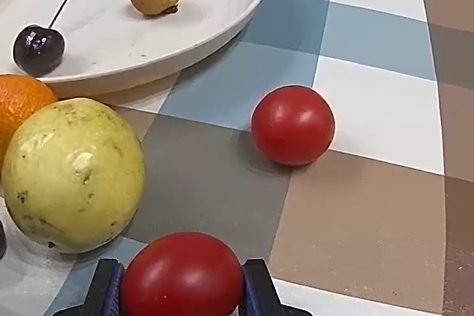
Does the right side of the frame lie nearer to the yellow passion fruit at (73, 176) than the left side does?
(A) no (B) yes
(A) no
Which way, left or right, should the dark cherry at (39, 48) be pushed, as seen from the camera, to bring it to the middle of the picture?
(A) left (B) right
(B) right
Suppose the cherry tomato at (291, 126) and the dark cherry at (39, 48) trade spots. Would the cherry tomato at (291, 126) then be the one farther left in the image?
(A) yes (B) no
(A) yes
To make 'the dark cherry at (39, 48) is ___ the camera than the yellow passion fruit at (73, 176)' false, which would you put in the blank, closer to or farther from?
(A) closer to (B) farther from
(A) closer to
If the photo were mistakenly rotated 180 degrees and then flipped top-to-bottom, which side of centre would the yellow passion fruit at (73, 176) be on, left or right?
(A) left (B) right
(B) right
